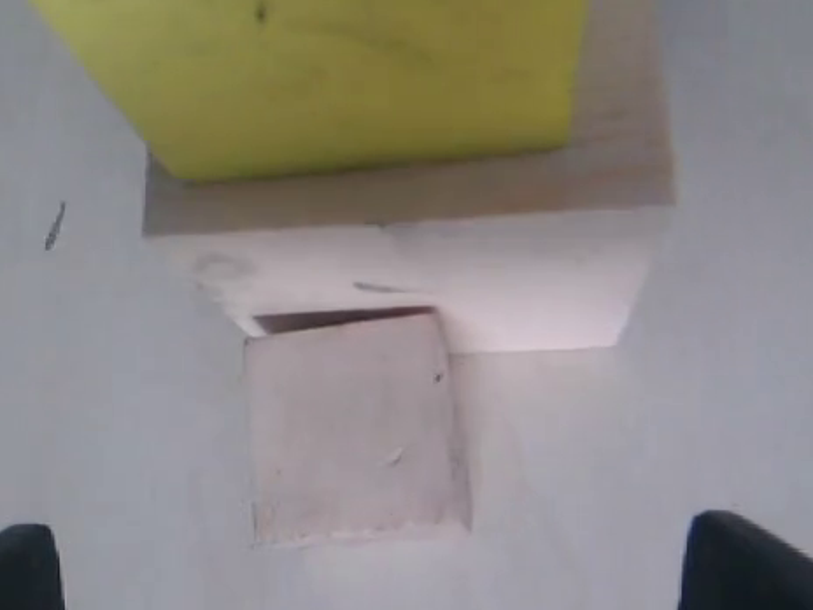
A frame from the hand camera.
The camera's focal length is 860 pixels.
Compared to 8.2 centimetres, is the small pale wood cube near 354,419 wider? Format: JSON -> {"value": false}
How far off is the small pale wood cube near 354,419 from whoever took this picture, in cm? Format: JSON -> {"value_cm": 16.4}
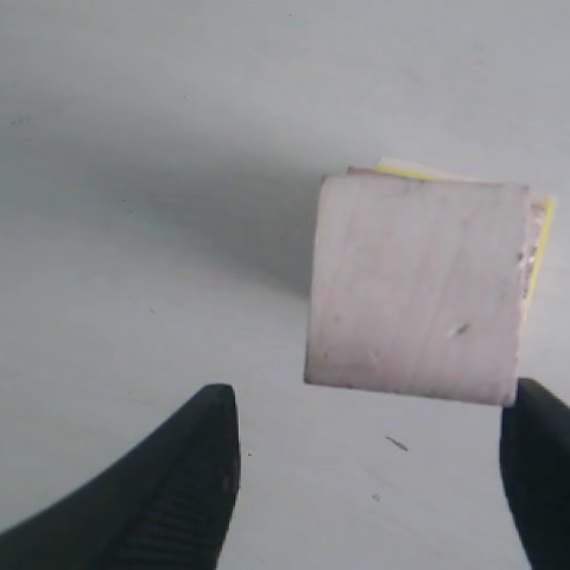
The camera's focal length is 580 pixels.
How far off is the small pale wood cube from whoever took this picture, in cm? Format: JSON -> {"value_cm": 10.3}
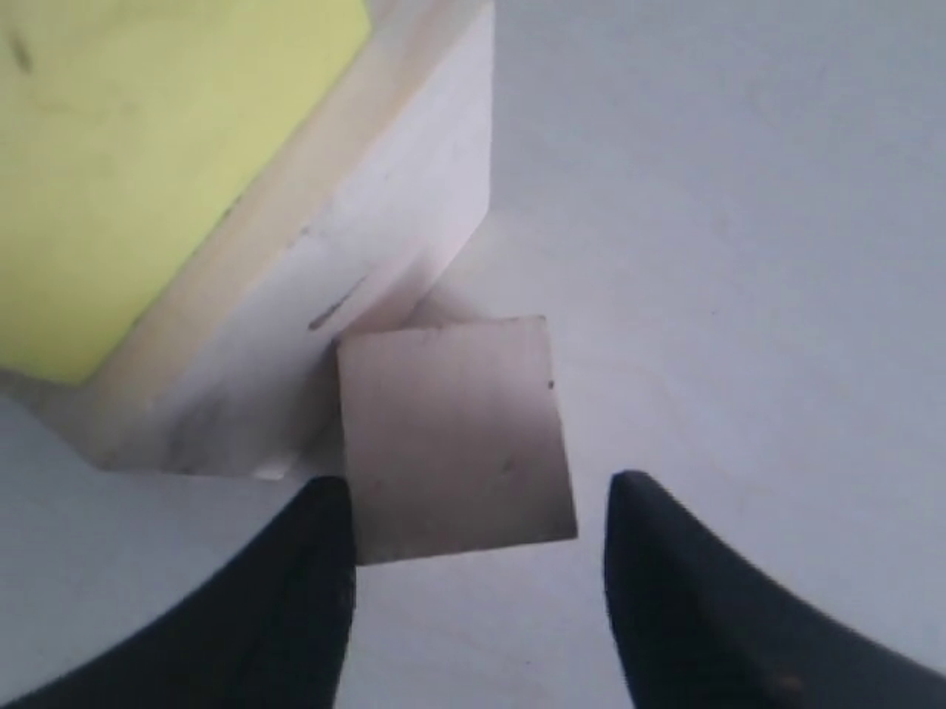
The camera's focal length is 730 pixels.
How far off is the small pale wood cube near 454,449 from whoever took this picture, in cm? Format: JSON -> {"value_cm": 12.6}
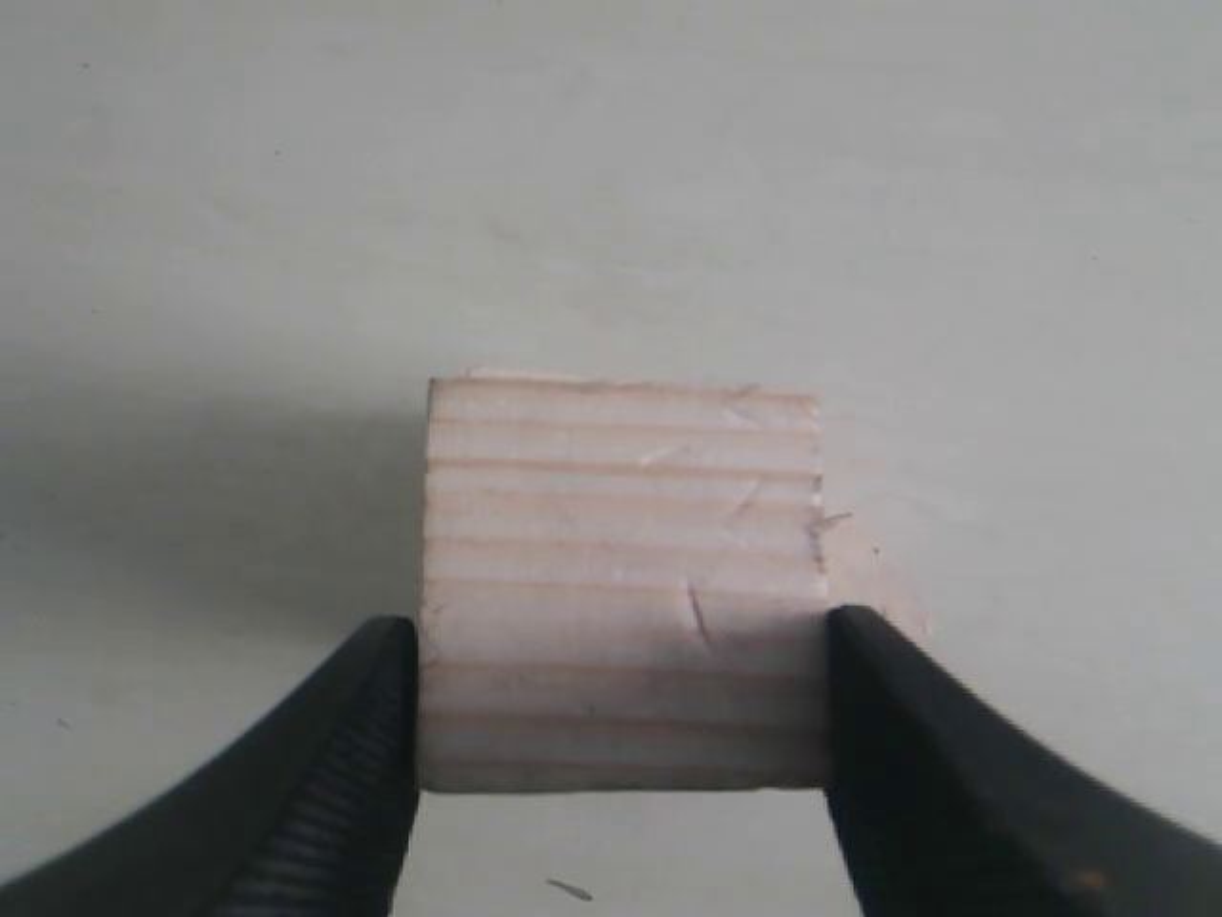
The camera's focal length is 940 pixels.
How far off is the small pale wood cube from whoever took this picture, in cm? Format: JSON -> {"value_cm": 10.8}
